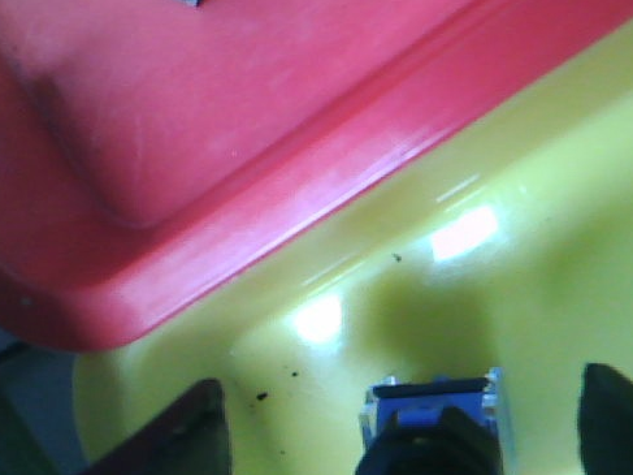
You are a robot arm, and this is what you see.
The horizontal and vertical correction to target the yellow tray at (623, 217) is 4.8 cm right and 2.6 cm up.
Measured along the approach axis, the fingertips are short of the yellow tray by 4.1 cm.
